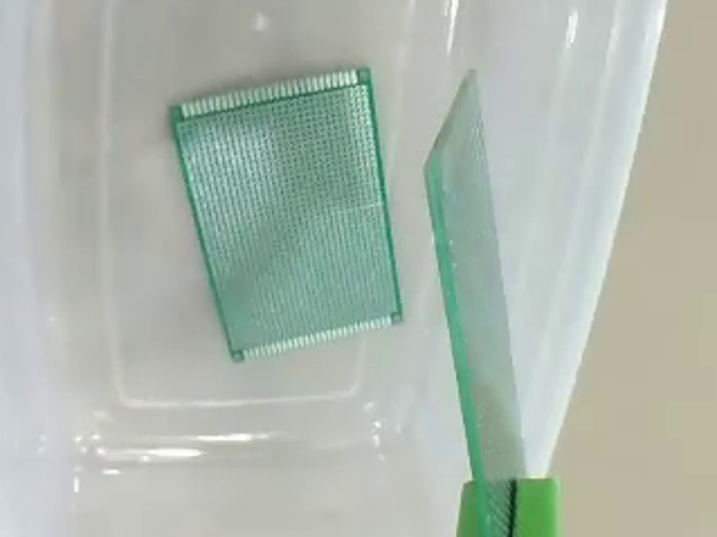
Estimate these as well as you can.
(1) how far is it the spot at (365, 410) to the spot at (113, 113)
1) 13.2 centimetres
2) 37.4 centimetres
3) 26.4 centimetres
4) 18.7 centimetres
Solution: 4)
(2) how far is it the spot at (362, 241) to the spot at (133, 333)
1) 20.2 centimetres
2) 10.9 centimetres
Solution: 2)
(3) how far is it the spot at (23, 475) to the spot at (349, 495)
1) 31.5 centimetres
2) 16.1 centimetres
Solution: 2)
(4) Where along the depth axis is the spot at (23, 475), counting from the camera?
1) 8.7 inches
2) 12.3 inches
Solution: 2)
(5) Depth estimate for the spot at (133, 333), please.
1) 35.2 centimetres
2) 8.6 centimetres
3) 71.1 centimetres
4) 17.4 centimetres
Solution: 1)
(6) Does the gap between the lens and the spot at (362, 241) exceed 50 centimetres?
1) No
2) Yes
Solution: 1)
